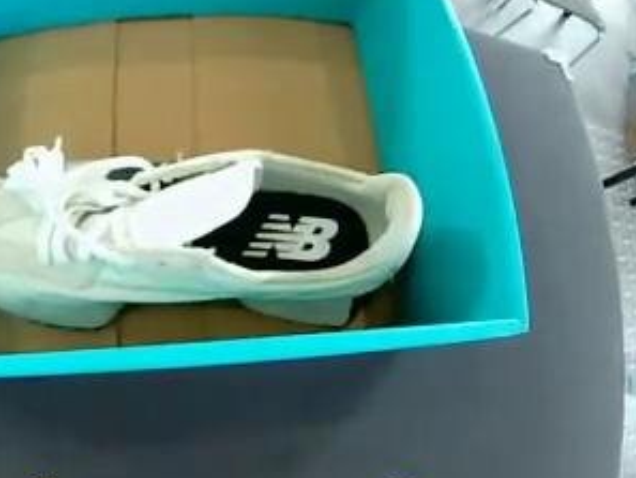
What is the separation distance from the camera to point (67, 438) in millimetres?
254

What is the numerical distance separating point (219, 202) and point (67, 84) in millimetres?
218

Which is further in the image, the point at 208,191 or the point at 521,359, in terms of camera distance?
the point at 521,359

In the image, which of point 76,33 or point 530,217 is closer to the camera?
point 76,33

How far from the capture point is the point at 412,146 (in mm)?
322

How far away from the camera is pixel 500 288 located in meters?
0.234

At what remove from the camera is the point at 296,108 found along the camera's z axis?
361mm

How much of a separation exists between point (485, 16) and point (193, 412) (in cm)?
196.2

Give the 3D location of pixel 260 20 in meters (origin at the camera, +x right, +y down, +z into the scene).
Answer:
(-0.042, -0.200, 0.375)

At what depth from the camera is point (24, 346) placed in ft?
0.841

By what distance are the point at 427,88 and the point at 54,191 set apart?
0.242m

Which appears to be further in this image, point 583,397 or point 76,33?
point 583,397

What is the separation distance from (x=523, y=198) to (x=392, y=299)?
19.0 cm

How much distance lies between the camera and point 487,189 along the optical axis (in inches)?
9.65

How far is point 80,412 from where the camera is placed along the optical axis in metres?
0.261

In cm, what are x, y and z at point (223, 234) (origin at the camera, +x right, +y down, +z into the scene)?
(-5.8, -0.3, 27.8)

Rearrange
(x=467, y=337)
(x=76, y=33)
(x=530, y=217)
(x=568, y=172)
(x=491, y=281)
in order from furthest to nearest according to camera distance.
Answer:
(x=568, y=172), (x=530, y=217), (x=76, y=33), (x=491, y=281), (x=467, y=337)

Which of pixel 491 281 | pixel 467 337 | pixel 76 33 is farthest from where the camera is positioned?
pixel 76 33

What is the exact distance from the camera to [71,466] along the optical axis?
24.9 centimetres

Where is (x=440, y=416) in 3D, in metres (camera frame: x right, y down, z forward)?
(0.104, 0.138, 0.338)

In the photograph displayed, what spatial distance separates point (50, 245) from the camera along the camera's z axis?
20.3 cm

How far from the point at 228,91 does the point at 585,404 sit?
1.481 feet

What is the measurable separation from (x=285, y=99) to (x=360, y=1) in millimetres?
122
